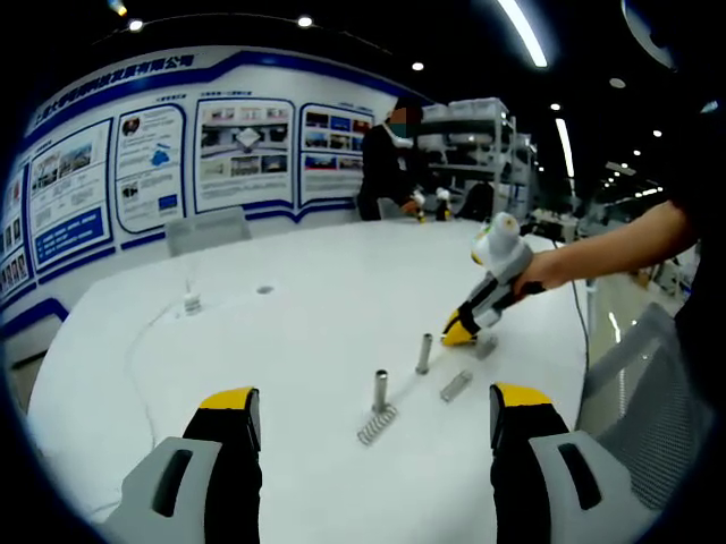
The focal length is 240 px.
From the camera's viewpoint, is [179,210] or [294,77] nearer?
[179,210]

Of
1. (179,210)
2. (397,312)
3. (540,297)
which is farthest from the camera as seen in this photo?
(179,210)

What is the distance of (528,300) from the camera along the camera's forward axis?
481mm

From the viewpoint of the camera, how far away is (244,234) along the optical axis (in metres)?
1.062

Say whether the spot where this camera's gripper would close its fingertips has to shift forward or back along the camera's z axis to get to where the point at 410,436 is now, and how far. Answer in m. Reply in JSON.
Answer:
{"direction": "forward", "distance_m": 0.087}

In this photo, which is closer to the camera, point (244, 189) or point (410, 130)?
point (410, 130)

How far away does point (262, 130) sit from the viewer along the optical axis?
1724 mm

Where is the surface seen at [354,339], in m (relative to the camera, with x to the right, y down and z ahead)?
(-0.024, 0.095, 0.361)

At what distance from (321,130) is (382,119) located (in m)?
0.894

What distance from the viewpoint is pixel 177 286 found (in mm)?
506

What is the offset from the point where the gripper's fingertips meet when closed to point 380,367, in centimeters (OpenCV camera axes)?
(1.0, 6.1, 18.7)

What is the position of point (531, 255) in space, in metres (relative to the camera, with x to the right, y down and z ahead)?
(0.207, -0.028, 0.258)

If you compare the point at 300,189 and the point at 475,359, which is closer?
the point at 475,359

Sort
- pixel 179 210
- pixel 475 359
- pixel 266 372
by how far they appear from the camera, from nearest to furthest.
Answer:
pixel 266 372, pixel 475 359, pixel 179 210

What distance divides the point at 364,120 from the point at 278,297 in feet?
8.708

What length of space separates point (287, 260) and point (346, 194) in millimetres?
2064

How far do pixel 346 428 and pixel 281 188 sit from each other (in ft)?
7.411

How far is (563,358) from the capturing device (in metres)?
0.284

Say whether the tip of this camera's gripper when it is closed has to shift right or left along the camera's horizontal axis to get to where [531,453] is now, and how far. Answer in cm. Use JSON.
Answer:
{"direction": "right", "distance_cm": 4.7}

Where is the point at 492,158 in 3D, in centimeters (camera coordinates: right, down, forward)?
(115.1, -112.2, 184.0)

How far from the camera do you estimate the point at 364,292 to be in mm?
514

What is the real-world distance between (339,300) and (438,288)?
0.753ft

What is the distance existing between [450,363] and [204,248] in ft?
3.450

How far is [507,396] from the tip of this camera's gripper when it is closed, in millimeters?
66

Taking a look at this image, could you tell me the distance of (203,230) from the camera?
877 mm

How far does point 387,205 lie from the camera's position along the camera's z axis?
5.006 ft

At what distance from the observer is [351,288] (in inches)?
20.95
